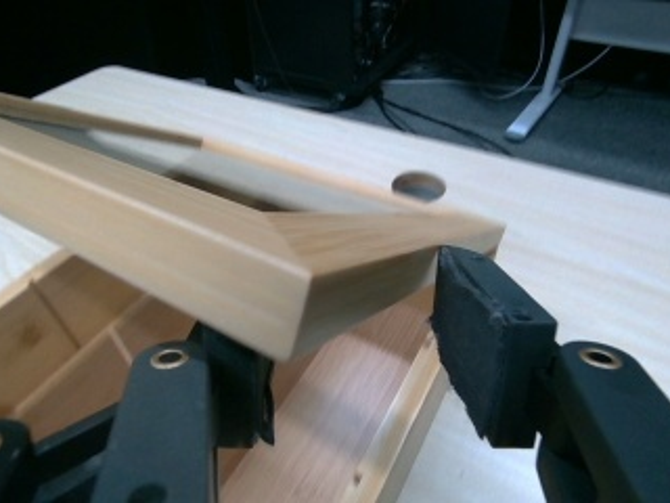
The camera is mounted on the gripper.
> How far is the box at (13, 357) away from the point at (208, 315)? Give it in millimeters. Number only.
249
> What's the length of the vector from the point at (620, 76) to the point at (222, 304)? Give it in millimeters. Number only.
2277
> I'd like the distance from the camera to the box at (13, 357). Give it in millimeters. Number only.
254
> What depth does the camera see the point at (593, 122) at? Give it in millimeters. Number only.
1678
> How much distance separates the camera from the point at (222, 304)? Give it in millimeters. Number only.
72
